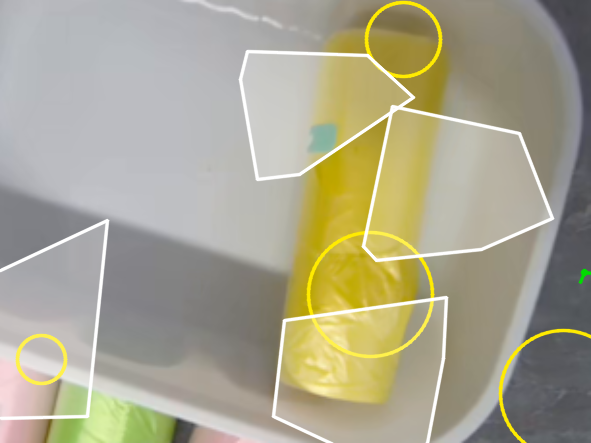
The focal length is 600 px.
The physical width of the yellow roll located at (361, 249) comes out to 4.5 centimetres.
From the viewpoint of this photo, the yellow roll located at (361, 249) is 21.7 centimetres away.
